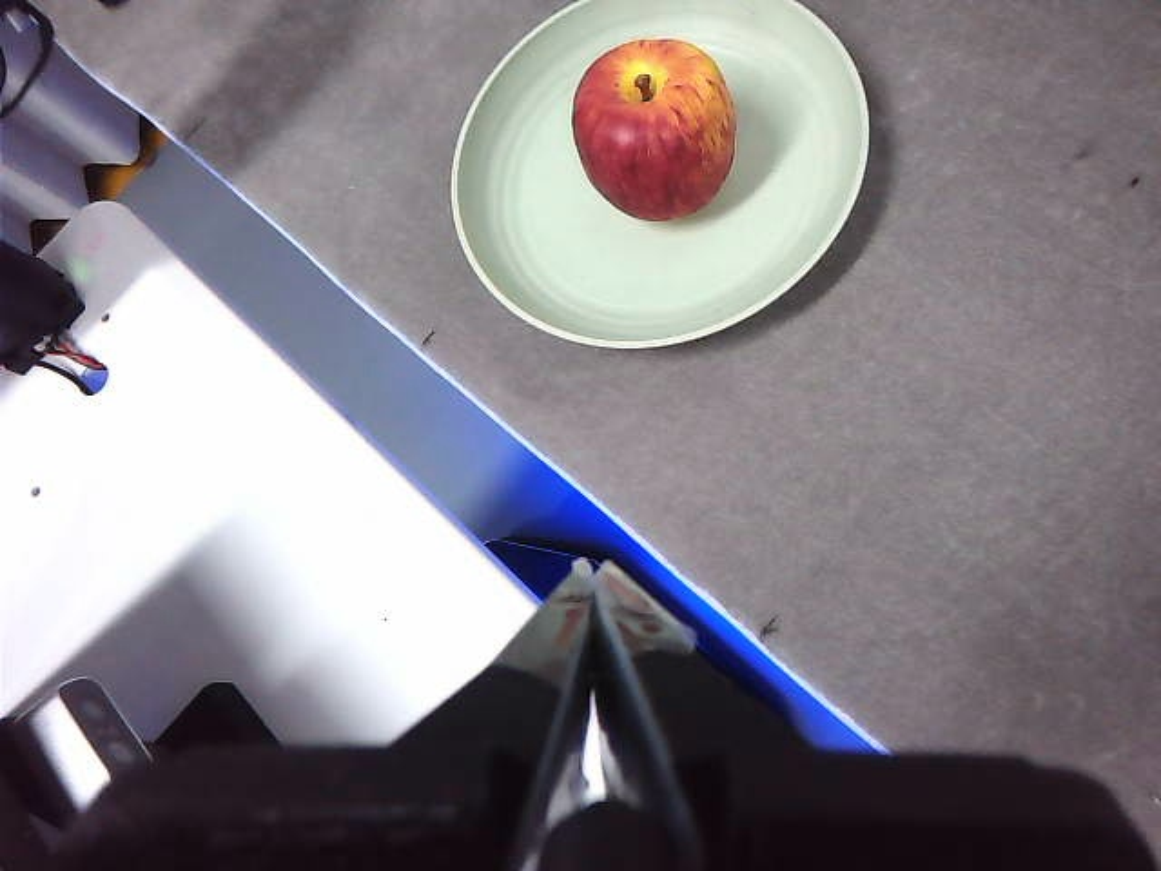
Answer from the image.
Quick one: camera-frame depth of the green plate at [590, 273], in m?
0.402 meters

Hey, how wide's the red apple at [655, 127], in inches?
2.8 inches

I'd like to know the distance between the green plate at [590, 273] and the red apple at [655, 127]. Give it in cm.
8.5 centimeters

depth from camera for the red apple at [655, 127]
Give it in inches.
13.3 inches

